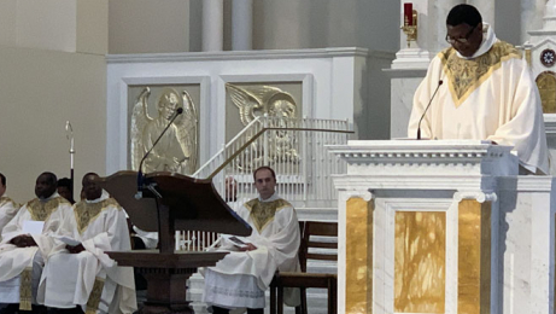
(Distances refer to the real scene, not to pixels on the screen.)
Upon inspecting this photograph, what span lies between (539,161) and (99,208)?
6150 mm

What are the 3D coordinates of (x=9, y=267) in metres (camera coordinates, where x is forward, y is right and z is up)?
(11.92, -2.22, -0.91)

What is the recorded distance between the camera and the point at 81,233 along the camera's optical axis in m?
12.2

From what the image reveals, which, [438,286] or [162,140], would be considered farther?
[162,140]

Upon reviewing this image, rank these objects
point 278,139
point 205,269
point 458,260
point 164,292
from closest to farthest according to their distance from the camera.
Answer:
point 164,292
point 458,260
point 205,269
point 278,139

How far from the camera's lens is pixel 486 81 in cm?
691

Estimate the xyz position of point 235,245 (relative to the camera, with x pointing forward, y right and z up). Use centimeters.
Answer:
(1138, -33, -70)

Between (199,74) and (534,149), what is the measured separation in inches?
431

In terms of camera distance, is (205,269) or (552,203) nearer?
(552,203)

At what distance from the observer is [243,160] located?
15514 mm

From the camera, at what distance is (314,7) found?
19.6 m

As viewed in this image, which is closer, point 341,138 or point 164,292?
point 164,292

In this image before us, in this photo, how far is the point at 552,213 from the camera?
629 centimetres

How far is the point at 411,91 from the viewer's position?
625 inches

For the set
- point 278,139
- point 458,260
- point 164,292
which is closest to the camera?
point 164,292

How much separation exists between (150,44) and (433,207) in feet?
44.6

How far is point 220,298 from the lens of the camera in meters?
11.0

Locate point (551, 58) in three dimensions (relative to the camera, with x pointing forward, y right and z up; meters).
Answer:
(14.77, 2.81, 1.01)

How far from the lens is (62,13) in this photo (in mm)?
18023

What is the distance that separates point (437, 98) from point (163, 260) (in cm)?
231

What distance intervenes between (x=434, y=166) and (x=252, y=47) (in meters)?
13.7

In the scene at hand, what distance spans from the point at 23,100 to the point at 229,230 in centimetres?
1196

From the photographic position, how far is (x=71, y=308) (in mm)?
11829
